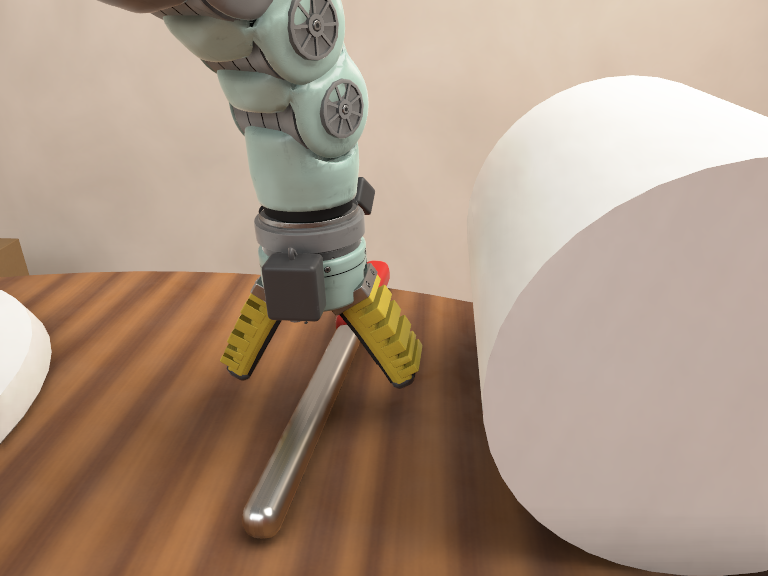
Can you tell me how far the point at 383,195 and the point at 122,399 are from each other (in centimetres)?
142.3

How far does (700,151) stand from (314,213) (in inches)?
8.02

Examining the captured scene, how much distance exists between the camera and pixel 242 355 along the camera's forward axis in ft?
1.38

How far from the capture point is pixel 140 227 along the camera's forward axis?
6.323 ft

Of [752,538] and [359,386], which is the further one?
[359,386]

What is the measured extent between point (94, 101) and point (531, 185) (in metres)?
1.77

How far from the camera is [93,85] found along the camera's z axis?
5.717ft

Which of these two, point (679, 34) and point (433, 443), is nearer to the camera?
point (433, 443)

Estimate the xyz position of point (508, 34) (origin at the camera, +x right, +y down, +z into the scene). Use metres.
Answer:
(0.328, -0.669, 1.605)

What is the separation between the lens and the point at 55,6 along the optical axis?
165.7cm

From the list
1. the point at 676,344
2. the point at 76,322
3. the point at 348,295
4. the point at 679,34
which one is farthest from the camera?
the point at 679,34

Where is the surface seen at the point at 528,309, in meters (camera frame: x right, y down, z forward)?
(0.061, 0.009, 0.257)

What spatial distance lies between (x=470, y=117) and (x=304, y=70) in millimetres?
1470

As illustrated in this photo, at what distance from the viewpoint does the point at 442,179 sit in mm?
1788

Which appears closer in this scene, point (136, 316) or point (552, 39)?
point (136, 316)

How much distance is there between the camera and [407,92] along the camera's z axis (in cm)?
168.8

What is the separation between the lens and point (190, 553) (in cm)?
33.3

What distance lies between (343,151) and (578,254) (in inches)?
6.30

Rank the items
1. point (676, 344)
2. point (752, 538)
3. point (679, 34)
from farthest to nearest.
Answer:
point (679, 34) → point (752, 538) → point (676, 344)

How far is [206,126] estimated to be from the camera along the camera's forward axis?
5.809 feet

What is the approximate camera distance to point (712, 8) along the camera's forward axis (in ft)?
5.07

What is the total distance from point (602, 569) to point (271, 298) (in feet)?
0.76

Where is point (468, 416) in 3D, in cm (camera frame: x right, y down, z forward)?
(6.1, 9.2, 43.7)
